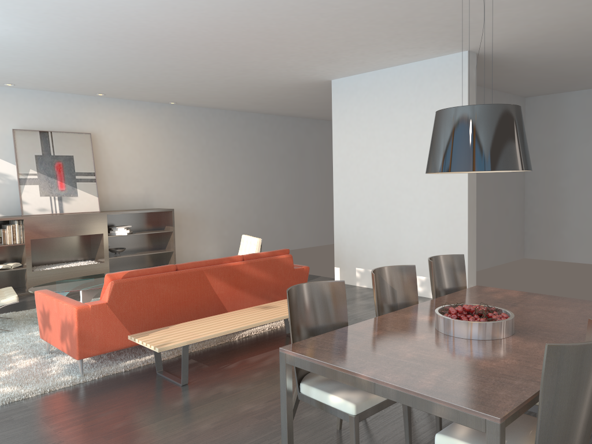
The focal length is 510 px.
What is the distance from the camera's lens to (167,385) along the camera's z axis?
4.02 metres

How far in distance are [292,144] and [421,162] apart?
5.67m

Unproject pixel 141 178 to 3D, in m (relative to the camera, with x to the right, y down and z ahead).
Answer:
(-2.86, -0.72, 9.51)

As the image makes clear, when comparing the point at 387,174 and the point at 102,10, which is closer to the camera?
the point at 102,10

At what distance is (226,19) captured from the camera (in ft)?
16.1

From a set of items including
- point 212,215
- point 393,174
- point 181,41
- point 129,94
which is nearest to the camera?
point 181,41

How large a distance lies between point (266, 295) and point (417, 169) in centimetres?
286

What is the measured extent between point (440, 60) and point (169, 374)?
497 cm

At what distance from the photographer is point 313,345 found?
2684 millimetres

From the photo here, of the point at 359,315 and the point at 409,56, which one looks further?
the point at 409,56

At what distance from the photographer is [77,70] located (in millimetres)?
6920

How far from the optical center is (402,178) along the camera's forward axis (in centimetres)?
708

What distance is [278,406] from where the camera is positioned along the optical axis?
11.8ft

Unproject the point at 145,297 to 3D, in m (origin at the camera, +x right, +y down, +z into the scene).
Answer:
(-1.28, 0.68, 4.39)

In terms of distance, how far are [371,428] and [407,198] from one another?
4238 mm

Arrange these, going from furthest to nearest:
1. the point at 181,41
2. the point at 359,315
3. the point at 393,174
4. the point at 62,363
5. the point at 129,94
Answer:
the point at 129,94
the point at 393,174
the point at 359,315
the point at 181,41
the point at 62,363

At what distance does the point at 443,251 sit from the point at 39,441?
5053 millimetres

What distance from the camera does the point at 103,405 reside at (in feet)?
12.1

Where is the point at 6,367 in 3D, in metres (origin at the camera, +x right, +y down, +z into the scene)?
(-2.50, 1.29, 4.42)

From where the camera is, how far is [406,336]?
9.22 feet

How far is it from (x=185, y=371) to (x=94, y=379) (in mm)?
808

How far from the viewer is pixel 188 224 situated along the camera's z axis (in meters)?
10.2
